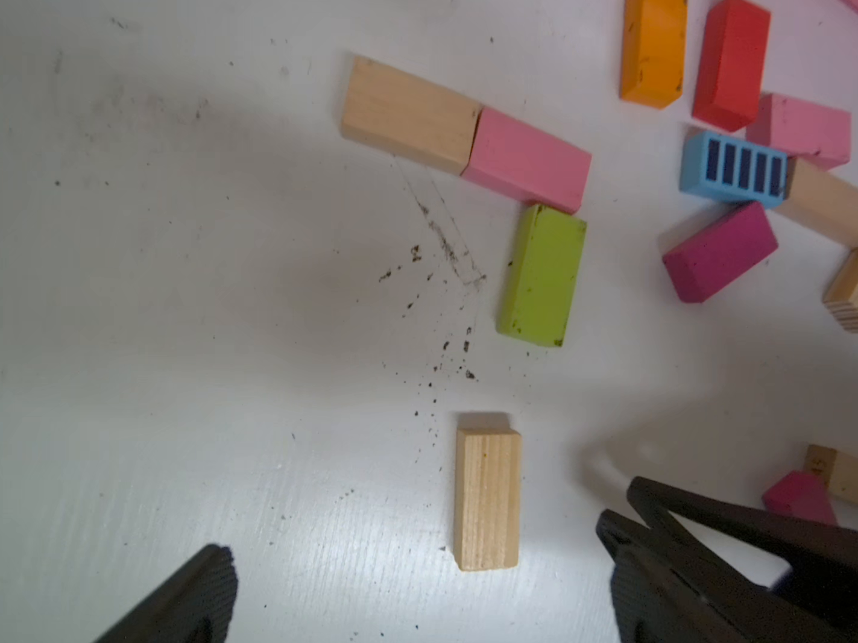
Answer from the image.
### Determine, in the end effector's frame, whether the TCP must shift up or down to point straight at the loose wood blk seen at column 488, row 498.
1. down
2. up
1.

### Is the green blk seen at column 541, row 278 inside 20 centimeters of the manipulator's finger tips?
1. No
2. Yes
2.

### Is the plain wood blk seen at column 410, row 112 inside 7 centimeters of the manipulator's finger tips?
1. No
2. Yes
1.

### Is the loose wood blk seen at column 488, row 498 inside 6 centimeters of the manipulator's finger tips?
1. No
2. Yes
1.

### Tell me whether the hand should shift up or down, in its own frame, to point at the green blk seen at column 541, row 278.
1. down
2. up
2.

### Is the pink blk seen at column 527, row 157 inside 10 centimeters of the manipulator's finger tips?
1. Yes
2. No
2.

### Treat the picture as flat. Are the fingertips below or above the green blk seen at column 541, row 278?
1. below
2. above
1.

